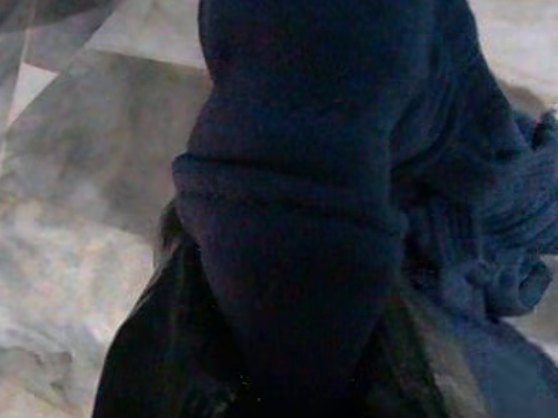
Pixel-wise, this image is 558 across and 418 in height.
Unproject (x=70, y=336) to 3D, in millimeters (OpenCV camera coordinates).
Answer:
(-327, 200, 874)

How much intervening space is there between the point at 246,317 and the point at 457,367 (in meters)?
0.023

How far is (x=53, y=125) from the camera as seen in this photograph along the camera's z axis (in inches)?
38.42

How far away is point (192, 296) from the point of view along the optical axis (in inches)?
2.49

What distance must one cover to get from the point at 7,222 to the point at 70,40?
13.67 inches

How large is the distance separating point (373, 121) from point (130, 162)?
0.884m

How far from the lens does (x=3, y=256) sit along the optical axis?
0.948 meters

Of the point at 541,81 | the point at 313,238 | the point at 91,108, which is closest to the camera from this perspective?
the point at 313,238

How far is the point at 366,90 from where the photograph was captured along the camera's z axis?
0.210 ft

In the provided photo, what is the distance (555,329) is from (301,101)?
2.307ft

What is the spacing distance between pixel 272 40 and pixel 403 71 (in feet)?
0.050

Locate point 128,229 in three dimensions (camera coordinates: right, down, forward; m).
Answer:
(-0.237, 0.033, 0.883)

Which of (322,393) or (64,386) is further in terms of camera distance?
(64,386)

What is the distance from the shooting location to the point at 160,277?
0.068m

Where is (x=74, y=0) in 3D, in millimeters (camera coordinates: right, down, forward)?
(-381, -388, 1025)

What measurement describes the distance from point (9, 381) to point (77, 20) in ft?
2.098

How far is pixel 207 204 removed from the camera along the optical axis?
64mm

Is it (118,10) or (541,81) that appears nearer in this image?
(541,81)

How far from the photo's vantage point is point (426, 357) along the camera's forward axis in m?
0.063

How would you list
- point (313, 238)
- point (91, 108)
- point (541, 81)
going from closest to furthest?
point (313, 238), point (541, 81), point (91, 108)

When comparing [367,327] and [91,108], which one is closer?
[367,327]

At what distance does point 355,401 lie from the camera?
0.063 m

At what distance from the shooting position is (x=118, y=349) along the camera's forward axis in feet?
0.205
